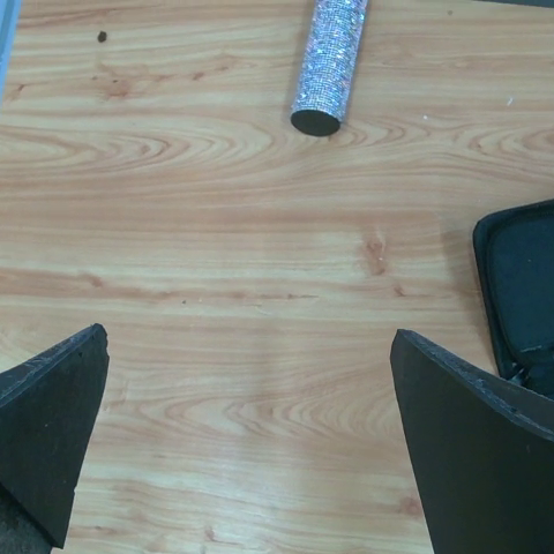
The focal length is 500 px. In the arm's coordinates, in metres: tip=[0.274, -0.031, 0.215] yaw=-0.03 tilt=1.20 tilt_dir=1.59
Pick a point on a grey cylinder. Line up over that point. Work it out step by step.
Grey cylinder: at (331, 45)
Going straight down, the gripper lands at: (289, 394)
Error right in the picture ~ 0.038 m
Error up in the picture ~ 0.249 m
Picture right, in the arm's axes = (cos(yaw), sin(yaw)) = (cos(-0.03), sin(-0.03)) = (1.000, -0.030)
Picture up, in the arm's axes = (-sin(yaw), cos(yaw)) = (0.030, 1.000)
Move = error right * picture right + error up * picture up = 0.038 * (1.000, -0.030) + 0.249 * (0.030, 1.000) = (0.045, 0.248) m
Target = tip + move = (0.274, -0.031) + (0.045, 0.248) = (0.319, 0.217) m
Distance to move = sqrt(0.045**2 + 0.248**2) = 0.252 m
Lined up before moving (within 0.02 m)? 0.252 >= 0.02, so no
